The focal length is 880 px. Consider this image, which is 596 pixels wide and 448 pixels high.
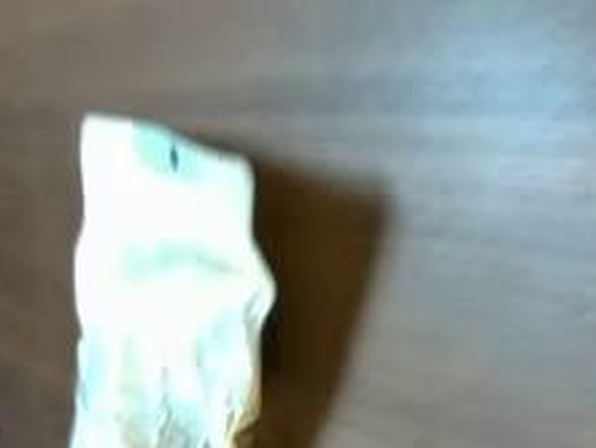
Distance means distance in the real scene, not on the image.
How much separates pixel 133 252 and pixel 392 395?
137 mm

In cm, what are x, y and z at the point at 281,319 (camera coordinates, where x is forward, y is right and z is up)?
(34.1, -0.5, -3.6)

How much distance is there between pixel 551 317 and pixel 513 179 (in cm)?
4.3

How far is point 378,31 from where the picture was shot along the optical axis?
0.304 meters

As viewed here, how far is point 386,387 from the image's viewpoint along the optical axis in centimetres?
30.1

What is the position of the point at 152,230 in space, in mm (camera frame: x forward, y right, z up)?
(372, -58, -2)

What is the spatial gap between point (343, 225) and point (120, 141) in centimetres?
12.5

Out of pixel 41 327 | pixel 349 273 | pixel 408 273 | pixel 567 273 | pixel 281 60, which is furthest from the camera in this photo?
pixel 41 327

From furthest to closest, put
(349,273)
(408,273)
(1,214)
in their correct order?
(1,214), (349,273), (408,273)

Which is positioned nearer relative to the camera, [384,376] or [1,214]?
[384,376]

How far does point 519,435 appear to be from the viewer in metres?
0.261

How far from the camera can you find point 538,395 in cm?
25.6

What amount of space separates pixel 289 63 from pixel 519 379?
0.151m

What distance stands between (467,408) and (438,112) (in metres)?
0.096

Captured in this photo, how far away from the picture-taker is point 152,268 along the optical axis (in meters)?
0.362

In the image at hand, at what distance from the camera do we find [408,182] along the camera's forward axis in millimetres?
294

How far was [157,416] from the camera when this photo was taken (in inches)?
13.95

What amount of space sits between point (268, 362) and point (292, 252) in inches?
1.77

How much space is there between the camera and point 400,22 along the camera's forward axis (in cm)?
29.7

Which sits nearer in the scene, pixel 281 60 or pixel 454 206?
pixel 454 206

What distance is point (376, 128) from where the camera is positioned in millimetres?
305

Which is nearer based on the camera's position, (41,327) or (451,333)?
(451,333)

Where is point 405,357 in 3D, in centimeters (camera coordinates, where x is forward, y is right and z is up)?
(29.4, 3.7, -4.4)
